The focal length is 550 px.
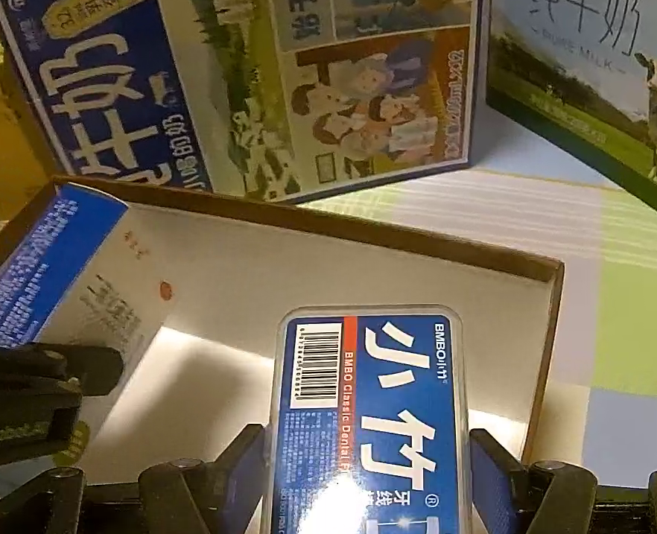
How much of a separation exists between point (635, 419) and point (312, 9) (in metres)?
0.28

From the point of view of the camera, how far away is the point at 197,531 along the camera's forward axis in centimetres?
7.2

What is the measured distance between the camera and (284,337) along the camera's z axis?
0.14m

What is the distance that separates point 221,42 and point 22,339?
19.9 centimetres

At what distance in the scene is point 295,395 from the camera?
134 mm

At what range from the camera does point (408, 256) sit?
0.21 m

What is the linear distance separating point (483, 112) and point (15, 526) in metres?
0.45

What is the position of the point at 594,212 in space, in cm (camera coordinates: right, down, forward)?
(18.4, -4.0, 35.7)

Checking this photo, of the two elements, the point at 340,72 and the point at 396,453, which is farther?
the point at 340,72

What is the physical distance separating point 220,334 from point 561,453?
193mm

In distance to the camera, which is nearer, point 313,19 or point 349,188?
point 313,19

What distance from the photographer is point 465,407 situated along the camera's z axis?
127 millimetres

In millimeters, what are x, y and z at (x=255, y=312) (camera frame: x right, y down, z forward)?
(-36, 22, 275)

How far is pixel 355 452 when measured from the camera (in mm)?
123

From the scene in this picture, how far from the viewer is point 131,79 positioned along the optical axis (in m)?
0.29

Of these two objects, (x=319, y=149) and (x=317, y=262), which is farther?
(x=319, y=149)

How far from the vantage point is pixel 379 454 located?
0.12 metres

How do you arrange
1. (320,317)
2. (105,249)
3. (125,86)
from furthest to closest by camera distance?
1. (125,86)
2. (105,249)
3. (320,317)

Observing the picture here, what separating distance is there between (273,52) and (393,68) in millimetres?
76

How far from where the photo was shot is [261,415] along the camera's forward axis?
0.925 ft

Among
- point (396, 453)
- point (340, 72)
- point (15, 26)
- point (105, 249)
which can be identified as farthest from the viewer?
point (340, 72)

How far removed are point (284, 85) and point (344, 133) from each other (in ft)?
0.18

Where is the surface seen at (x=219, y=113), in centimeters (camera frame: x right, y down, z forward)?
(-6.6, -9.3, 32.5)
